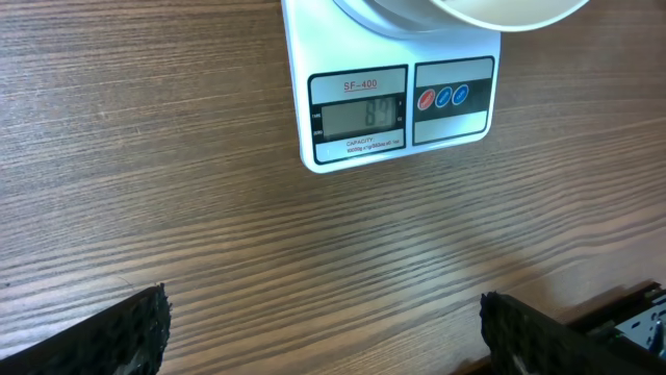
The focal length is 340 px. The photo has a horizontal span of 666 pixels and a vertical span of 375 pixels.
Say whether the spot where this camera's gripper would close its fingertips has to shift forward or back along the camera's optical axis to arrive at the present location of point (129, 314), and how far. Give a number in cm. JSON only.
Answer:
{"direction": "back", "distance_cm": 1.8}

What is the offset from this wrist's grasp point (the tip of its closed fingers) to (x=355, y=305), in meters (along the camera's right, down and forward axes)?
(0.019, 0.062, 0.179)

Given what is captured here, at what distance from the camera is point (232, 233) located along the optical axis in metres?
0.22

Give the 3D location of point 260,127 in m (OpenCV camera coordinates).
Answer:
(-0.046, -0.038, 0.212)

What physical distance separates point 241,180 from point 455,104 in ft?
0.52

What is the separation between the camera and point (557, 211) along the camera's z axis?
33.6 centimetres

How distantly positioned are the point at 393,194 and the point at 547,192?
17.2 cm

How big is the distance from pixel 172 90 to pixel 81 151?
5.8 cm

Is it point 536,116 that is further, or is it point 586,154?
point 586,154

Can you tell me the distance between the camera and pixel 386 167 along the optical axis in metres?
0.25

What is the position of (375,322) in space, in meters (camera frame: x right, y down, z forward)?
(0.036, 0.114, 0.286)

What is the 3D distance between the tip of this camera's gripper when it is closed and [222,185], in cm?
14.1

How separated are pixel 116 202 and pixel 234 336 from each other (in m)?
0.12

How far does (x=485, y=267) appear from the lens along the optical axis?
317 millimetres

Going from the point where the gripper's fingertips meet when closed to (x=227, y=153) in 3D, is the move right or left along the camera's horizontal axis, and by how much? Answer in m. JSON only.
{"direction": "left", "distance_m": 0.065}

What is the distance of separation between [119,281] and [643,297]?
0.57 metres

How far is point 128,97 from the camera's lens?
18.3 centimetres

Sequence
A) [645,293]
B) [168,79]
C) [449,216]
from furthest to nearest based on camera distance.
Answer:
[645,293], [449,216], [168,79]

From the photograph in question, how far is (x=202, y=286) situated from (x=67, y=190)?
97 millimetres

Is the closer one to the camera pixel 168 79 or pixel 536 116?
pixel 168 79

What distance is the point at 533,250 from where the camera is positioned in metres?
0.34

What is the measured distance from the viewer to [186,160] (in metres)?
0.20

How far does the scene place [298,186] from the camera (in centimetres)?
23.1

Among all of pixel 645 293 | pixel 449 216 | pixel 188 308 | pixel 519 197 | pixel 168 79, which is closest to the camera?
pixel 168 79

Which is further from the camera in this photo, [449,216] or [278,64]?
[449,216]

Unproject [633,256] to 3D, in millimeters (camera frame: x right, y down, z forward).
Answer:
(365, 84, 406)

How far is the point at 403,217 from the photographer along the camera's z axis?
0.27 metres
